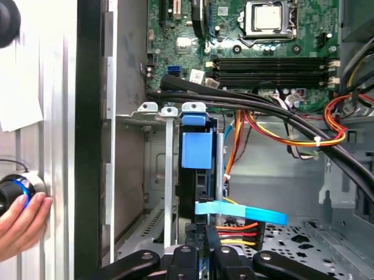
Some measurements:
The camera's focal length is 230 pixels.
[INFO] the drive cage near (146, 175) depth: 33 centimeters
[INFO] the disk near (199, 193) depth: 17 centimeters
[INFO] pixel (198, 131) depth: 17 centimeters
[INFO] pixel (208, 120) depth: 17 centimeters
